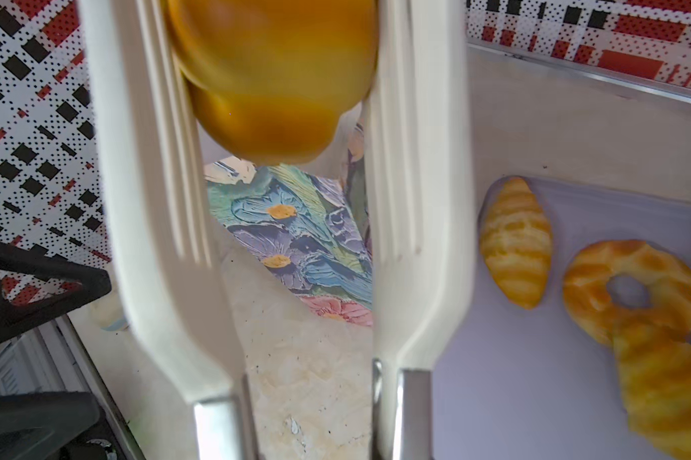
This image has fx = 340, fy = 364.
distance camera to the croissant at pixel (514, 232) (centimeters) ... 34
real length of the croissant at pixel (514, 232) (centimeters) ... 11
